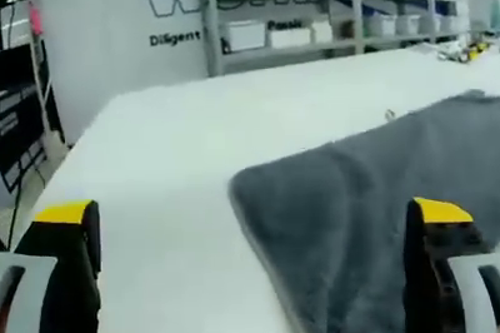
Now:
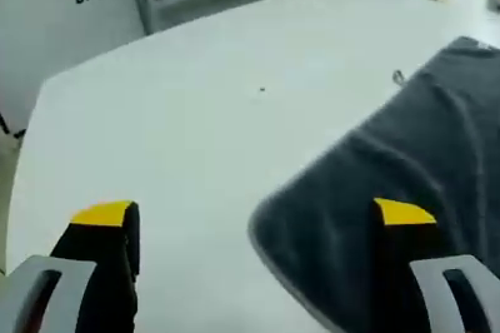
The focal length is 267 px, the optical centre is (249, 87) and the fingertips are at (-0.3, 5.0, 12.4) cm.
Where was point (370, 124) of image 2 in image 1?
[347, 139]
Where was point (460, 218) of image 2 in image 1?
[388, 214]
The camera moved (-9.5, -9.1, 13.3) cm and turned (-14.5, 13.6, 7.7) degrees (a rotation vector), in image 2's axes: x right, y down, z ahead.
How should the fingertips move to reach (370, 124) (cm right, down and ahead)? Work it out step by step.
In image 1: (347, 139)
Lens distortion: large, but it has little effect on this depth
Without the rotation = (347, 139) rotated by (14.5, -13.6, -7.7) degrees = (280, 61)
Parallax in x = 280 − 370 = -90 px
Pixels from centre = 280 − 249 = 31 px
Depth = (focal length × move right − pixels from centre × move ahead) / parallax = (267 × (-9.5) − 31 × 13.3) / (-90) = (-2536.5 − 412.3) / (-90) = -2948.8 / (-90) = 32.8 cm
Right of the camera ≈ 16.1 cm
Down from the camera ≈ 5.0 cm
From the fingertips = (right, down, depth) − fingertips = (16.1, 5.0, 32.8) − (-0.3, 5.0, 12.4) = (16.4, 0.0, 20.4) cm
Would closing now pinch that exact spot? no
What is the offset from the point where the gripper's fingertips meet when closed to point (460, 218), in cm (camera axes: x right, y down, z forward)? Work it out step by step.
In image 1: (388, 214)
Lens distortion: too large to triangulate
Depth ≈ 17.5 cm
Right of the camera ≈ 20.7 cm
Down from the camera ≈ 12.8 cm
From the fingertips = (right, down, depth) − fingertips = (20.7, 12.8, 17.5) − (-0.3, 5.0, 12.4) = (21.0, 7.8, 5.1) cm
Would closing now pinch that exact spot? no
